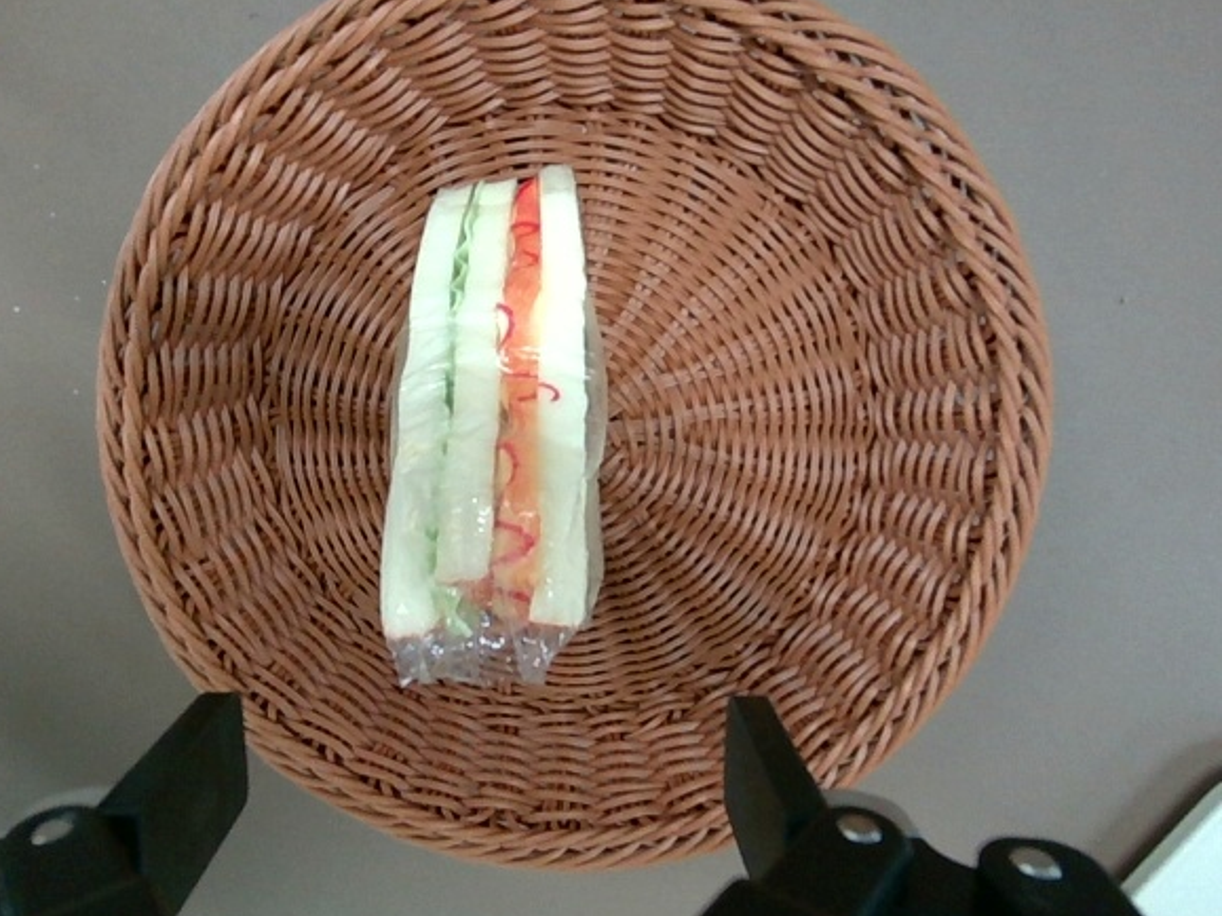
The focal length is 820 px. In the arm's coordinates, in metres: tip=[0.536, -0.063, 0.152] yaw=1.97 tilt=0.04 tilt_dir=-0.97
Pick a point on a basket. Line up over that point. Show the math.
Basket: pixel (822, 391)
Where the gripper would land: (504, 652)
Gap right in the image ≈ 0.101 m
Gap up in the image ≈ 0.049 m
Image right, in the arm's axes = (cos(yaw), sin(yaw)) = (cos(1.97), sin(1.97)) = (-0.389, 0.921)
Image up, in the arm's axes = (-sin(yaw), cos(yaw)) = (-0.921, -0.389)
Move = gap right * image right + gap up * image up = 0.101 * (-0.389, 0.921) + 0.049 * (-0.921, -0.389) = (-0.084, 0.074) m
Goal = tip + move = (0.536, -0.063) + (-0.084, 0.074) = (0.452, 0.011) m
Distance to move = sqrt((-0.084)^2 + 0.074^2) = 0.112 m
Lined up before moving (within 0.02 m)? 0.112 >= 0.02, so no
